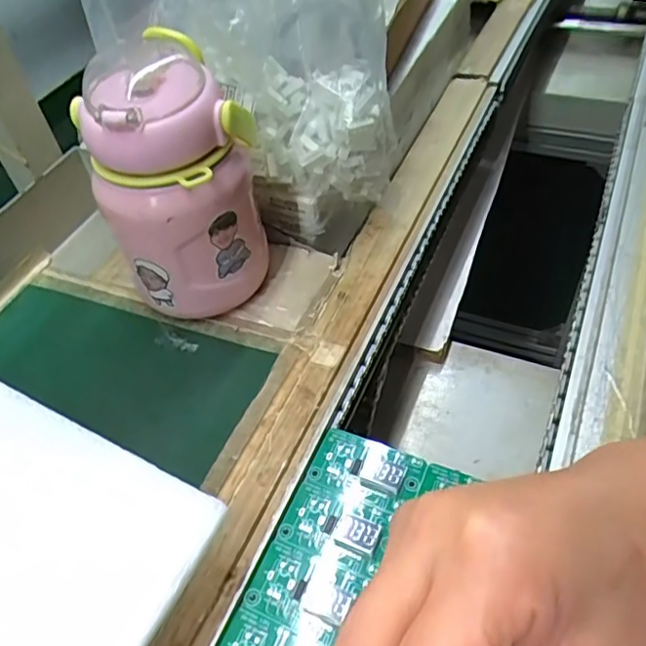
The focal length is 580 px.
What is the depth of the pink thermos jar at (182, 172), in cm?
38.0
